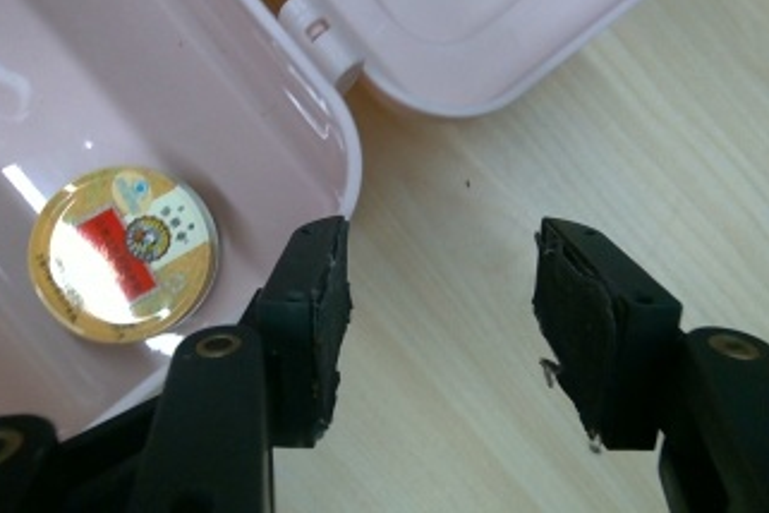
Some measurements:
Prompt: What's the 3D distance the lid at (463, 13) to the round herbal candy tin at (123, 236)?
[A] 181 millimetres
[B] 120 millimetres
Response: [A] 181 millimetres

